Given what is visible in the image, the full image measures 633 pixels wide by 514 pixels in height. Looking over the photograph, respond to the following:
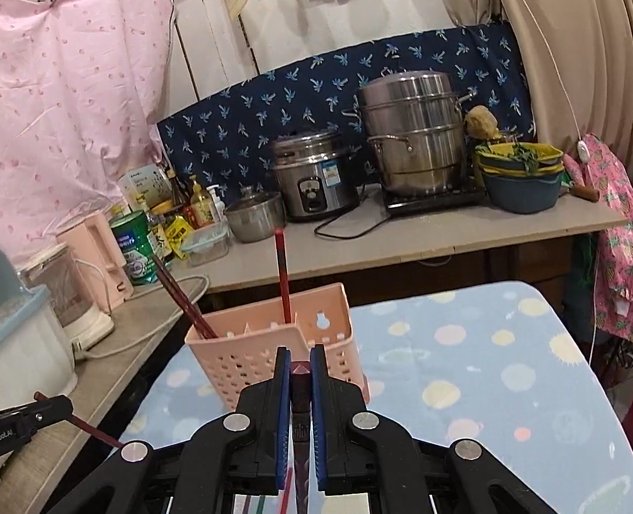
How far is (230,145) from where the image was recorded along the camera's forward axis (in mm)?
1232

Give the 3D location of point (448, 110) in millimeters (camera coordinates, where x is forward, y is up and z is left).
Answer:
(736, 374, -336)

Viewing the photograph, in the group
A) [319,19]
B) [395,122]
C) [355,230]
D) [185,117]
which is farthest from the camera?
[185,117]

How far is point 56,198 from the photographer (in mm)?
716

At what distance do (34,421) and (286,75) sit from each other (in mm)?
1206

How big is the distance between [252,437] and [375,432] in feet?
0.096

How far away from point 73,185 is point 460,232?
41.61 inches

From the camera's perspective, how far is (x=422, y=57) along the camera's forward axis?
0.970 m

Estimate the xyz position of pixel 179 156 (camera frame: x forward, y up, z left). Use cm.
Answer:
(127.9, 43.5, 57.4)

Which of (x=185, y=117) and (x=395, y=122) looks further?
(x=185, y=117)

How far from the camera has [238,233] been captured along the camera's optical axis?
3.231 ft

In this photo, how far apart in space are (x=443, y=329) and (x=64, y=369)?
62.4 cm

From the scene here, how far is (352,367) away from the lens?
0.359m

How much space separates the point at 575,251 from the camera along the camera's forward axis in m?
0.703

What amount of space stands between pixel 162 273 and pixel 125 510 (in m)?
0.367

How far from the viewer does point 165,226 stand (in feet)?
3.508

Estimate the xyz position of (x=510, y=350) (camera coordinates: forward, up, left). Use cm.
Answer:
(38.0, -12.2, -26.4)

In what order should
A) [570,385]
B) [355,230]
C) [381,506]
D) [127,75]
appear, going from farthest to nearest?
1. [127,75]
2. [355,230]
3. [570,385]
4. [381,506]

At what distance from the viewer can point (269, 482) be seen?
59mm

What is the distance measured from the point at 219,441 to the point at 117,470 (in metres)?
0.025

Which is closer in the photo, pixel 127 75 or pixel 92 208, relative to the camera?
pixel 92 208

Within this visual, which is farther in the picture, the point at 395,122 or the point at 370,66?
the point at 370,66

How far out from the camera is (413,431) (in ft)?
1.052
